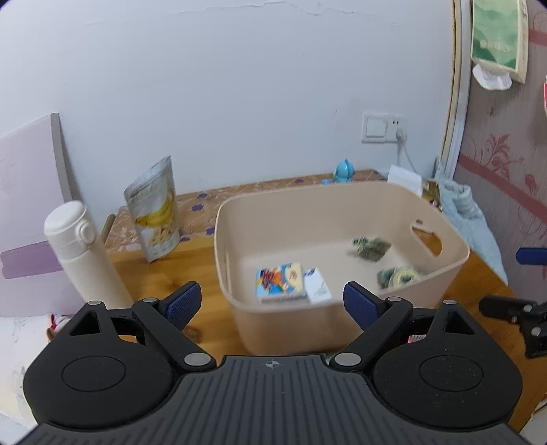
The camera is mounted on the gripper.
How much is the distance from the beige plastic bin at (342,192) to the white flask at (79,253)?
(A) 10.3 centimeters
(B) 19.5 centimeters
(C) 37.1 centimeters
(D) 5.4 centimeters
C
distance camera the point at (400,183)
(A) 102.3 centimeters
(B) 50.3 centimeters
B
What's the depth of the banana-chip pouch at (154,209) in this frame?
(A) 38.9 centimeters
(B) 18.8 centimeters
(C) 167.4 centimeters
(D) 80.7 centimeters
A
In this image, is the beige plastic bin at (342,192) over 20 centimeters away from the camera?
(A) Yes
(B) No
A
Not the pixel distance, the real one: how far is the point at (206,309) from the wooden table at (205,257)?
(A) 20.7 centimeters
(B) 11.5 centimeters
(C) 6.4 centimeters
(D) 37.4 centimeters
B
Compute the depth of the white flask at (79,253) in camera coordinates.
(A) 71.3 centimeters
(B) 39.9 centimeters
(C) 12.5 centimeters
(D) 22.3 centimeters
D
